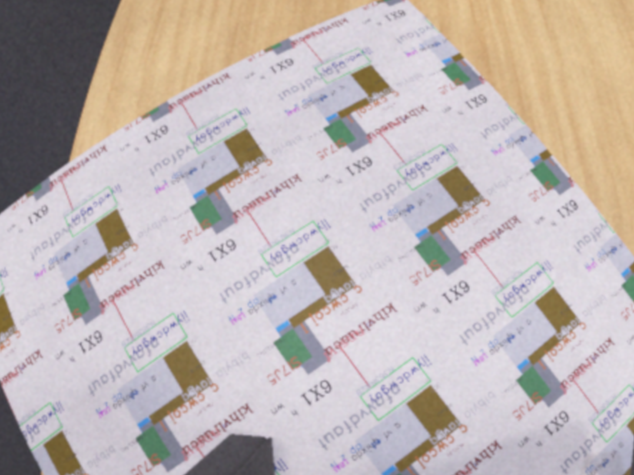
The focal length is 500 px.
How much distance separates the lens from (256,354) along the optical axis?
146mm

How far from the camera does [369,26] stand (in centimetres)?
19.0

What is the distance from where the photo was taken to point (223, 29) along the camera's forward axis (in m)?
0.19

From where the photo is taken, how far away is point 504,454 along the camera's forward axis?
13.1 cm

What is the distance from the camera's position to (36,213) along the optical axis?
0.17m

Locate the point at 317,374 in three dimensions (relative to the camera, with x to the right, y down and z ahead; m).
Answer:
(-0.001, 0.040, 0.143)

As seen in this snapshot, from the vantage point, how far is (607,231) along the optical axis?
0.15 metres

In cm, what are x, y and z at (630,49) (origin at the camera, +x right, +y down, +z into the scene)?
(14.2, -9.3, 18.8)

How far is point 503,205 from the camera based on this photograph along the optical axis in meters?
0.16

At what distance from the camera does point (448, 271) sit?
15.2 cm

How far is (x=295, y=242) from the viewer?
158 millimetres

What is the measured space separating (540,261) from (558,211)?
0.84 inches

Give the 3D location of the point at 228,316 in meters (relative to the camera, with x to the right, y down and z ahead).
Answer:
(-0.028, 0.024, 0.150)
